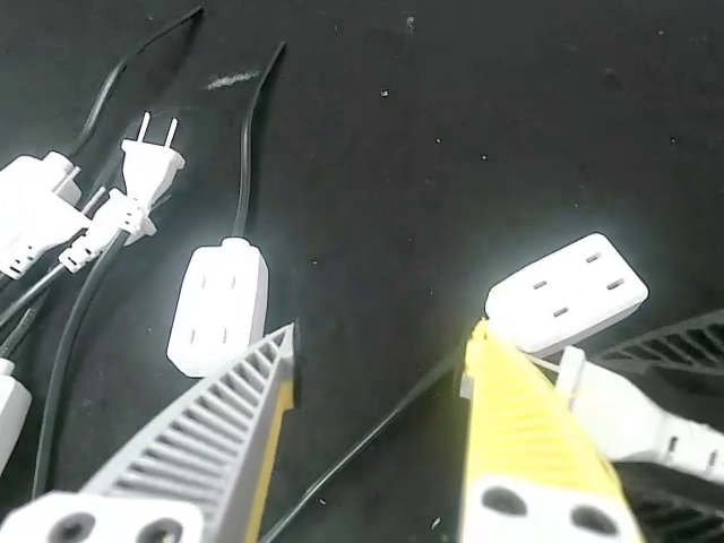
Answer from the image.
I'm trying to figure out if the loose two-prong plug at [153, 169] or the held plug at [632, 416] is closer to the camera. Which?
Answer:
the held plug
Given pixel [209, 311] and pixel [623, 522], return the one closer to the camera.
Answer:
pixel [623, 522]
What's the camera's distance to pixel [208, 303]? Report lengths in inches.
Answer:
roughly 7.5 in
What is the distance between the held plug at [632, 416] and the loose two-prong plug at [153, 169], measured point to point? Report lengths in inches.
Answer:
roughly 7.5 in
